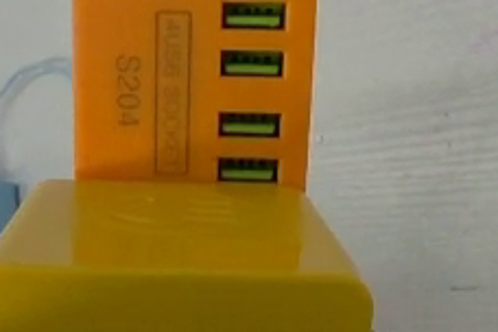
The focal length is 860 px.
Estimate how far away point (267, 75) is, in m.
0.164
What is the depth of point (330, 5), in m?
0.327
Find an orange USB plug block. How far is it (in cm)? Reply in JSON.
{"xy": [191, 25], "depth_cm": 16.1}
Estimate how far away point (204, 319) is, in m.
0.120
